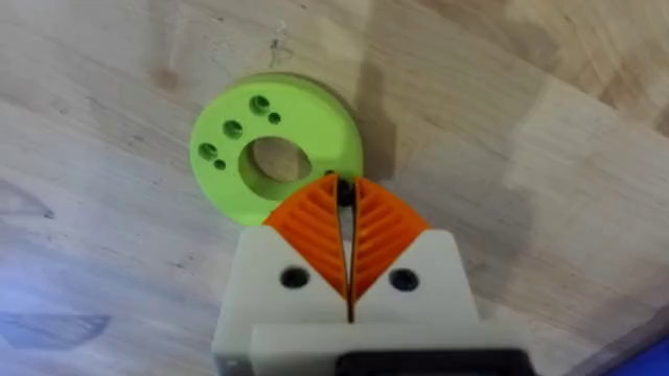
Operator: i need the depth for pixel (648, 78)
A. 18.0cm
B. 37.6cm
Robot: A. 18.0cm
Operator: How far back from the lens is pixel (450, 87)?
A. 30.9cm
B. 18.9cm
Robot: B. 18.9cm
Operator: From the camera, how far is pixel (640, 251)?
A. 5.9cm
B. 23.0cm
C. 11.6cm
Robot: B. 23.0cm
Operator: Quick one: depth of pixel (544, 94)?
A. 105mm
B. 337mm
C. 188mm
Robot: C. 188mm
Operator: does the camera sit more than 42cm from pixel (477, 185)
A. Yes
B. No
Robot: B. No
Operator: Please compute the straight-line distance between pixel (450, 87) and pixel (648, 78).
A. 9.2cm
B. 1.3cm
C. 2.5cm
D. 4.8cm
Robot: A. 9.2cm
